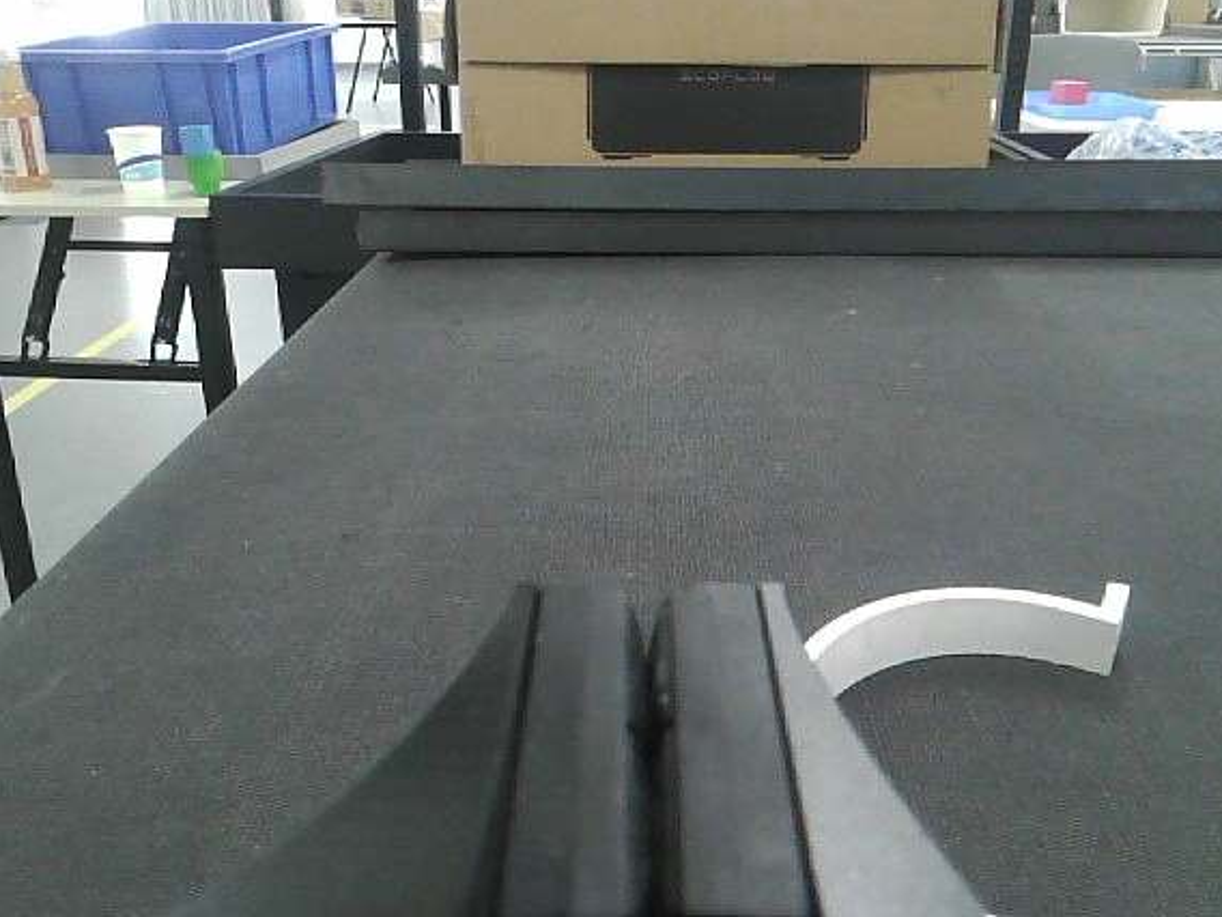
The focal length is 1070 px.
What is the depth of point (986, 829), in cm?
30.9
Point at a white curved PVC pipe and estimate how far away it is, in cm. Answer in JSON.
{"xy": [956, 621], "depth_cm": 38.4}
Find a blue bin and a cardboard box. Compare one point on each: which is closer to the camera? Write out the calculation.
Blue bin: pixel (257, 82), depth ≈ 150.7 cm
Cardboard box: pixel (683, 35), depth ≈ 89.8 cm
Depths: 89.8 < 150.7
Closer: cardboard box
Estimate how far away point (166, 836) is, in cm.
30.8
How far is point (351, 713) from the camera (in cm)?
35.8
